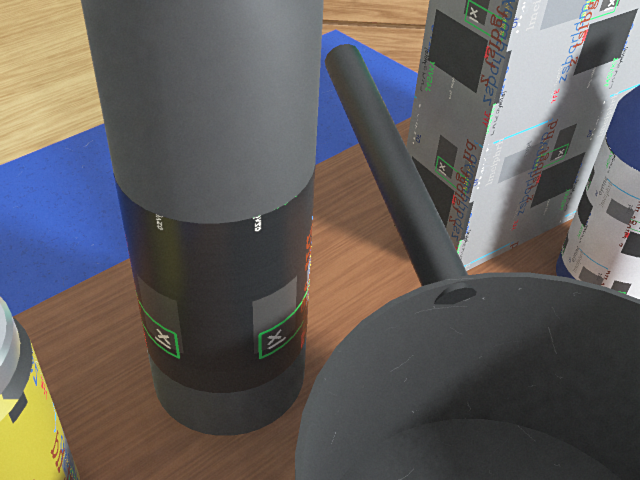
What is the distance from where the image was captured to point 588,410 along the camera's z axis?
14.56 inches

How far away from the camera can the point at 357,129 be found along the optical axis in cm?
38.7

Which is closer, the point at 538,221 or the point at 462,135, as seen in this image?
the point at 462,135

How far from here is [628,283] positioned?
0.447m

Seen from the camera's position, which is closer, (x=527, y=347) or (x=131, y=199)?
(x=131, y=199)

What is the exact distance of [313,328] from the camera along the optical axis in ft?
1.468

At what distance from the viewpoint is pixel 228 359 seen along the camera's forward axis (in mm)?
344

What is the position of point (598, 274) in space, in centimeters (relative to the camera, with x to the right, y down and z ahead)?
(17.6, 2.2, 45.2)

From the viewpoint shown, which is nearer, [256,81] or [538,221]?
[256,81]

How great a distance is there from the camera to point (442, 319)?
13.27 inches

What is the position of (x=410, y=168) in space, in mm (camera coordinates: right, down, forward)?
(46, -36, 363)

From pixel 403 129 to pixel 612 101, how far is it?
190 mm

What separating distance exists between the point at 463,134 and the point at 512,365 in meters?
0.137

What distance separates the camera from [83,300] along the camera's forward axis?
1.495ft

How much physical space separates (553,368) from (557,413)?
3.4cm

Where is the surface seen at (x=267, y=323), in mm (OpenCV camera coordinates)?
(-25, 39, 337)

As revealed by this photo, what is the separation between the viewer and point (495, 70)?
1.245 feet

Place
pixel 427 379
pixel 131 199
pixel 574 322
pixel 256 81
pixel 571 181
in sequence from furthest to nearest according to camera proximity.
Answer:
pixel 571 181 → pixel 427 379 → pixel 574 322 → pixel 131 199 → pixel 256 81

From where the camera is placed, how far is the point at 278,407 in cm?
39.2

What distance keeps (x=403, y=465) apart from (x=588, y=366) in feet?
0.353

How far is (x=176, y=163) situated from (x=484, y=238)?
10.55 inches

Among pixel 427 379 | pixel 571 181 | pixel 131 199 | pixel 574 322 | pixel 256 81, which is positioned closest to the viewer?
pixel 256 81

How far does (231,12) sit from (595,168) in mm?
284
